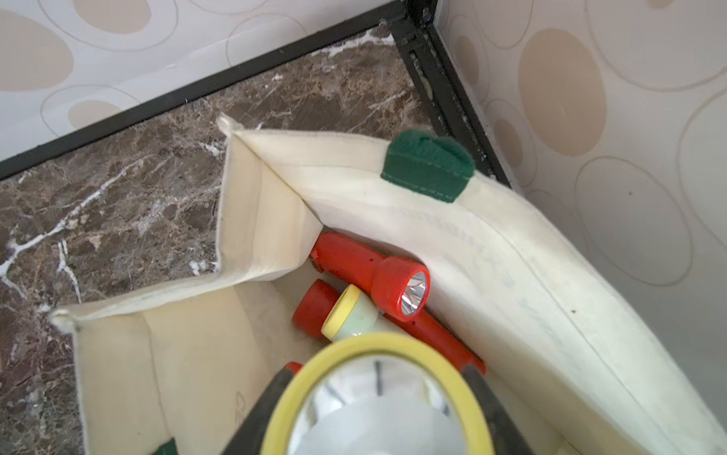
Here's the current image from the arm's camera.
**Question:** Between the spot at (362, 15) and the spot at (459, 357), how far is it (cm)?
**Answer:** 38.9

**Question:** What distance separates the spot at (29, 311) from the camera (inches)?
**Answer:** 14.7

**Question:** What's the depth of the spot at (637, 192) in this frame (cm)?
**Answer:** 23.6

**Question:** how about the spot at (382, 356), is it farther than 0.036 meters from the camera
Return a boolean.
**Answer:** True

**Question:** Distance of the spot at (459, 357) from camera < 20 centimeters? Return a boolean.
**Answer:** False

